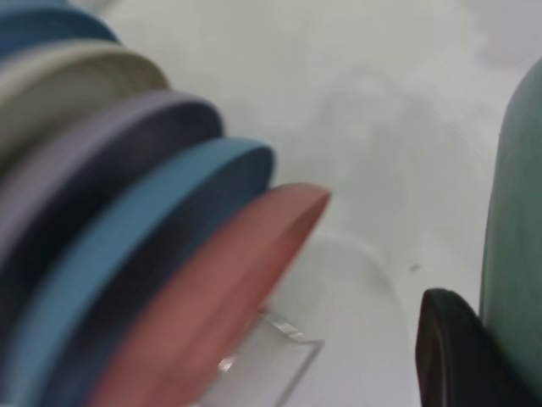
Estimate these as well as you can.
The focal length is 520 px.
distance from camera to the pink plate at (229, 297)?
The pink plate at (229, 297) is at a depth of 18.9 cm.
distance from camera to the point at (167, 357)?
The point at (167, 357) is at a depth of 18.2 cm.
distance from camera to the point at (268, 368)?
The point at (268, 368) is at a depth of 38.7 cm.
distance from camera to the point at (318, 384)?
The point at (318, 384) is at a depth of 38.9 cm.
